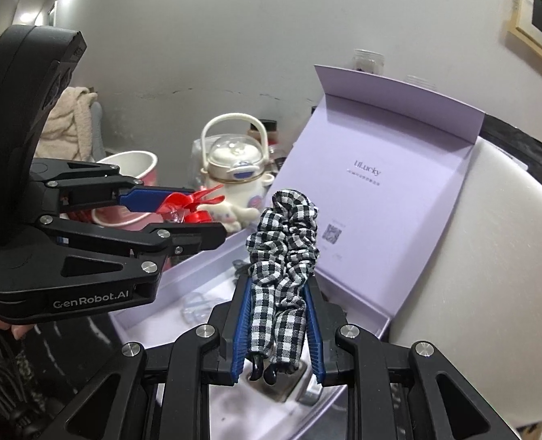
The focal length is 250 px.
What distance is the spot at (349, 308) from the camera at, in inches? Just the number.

10

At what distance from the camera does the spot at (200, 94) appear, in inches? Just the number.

24

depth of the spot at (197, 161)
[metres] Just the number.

0.39

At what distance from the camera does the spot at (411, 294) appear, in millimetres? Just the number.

244

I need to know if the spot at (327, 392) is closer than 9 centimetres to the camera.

No.

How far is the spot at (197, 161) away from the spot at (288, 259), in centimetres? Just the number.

33

